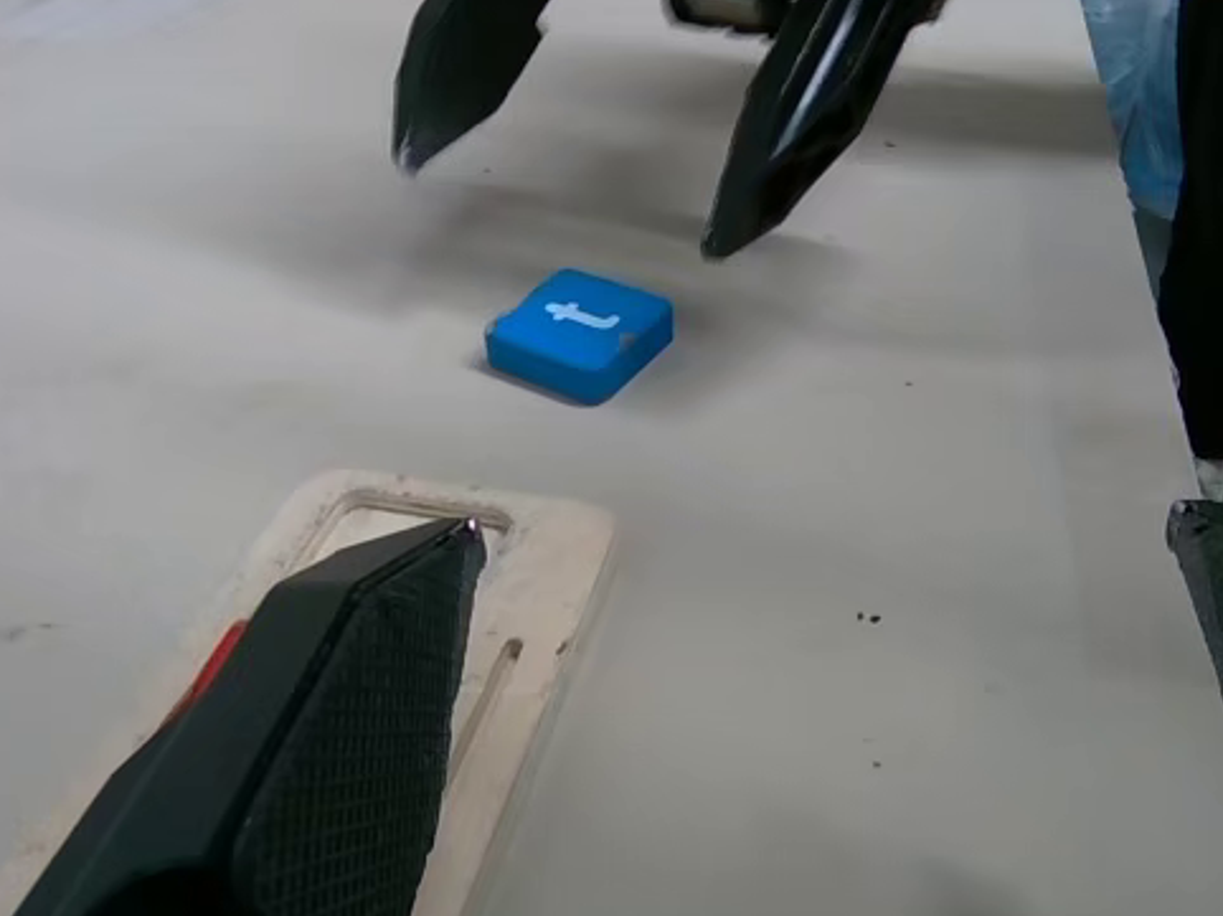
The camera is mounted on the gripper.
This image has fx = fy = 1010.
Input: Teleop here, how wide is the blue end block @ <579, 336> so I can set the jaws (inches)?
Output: 1.3 inches
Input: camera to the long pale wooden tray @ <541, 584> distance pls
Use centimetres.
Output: 17.2 centimetres
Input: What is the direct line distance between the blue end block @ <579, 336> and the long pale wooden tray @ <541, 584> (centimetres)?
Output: 6.5 centimetres
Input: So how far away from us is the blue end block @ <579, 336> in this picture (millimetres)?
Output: 214 millimetres
